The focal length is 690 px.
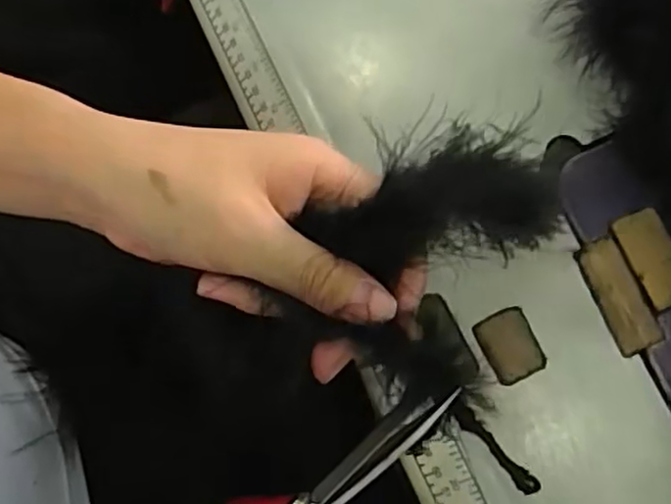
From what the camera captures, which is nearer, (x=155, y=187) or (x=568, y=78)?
(x=155, y=187)

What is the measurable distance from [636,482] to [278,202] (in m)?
0.205

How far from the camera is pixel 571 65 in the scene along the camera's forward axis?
350mm

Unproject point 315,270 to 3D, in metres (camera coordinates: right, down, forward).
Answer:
(-0.007, 0.006, 0.237)

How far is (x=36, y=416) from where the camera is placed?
1.287ft

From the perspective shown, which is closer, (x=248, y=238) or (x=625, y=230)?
(x=248, y=238)

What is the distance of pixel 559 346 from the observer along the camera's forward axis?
0.316 meters

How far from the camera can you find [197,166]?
237 mm

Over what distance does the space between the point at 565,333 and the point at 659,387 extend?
1.96 inches

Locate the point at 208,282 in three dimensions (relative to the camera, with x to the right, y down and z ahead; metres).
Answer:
(-0.046, 0.011, 0.251)

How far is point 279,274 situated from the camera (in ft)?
0.777

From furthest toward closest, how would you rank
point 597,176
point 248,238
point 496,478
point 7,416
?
point 7,416
point 597,176
point 496,478
point 248,238

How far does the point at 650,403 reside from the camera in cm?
31.1

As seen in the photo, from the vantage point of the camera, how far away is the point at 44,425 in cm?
39.2

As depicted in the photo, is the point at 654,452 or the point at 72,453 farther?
the point at 72,453

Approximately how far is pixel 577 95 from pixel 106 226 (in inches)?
9.27

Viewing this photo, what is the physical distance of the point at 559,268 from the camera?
1.062 feet

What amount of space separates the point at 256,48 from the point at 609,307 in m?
0.219

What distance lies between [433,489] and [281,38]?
243 millimetres

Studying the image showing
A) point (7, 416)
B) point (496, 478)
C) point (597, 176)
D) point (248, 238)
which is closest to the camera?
point (248, 238)

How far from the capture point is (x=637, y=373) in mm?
314

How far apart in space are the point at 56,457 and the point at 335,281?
9.41 inches

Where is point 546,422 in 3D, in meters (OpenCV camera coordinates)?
(0.095, 0.077, 0.310)
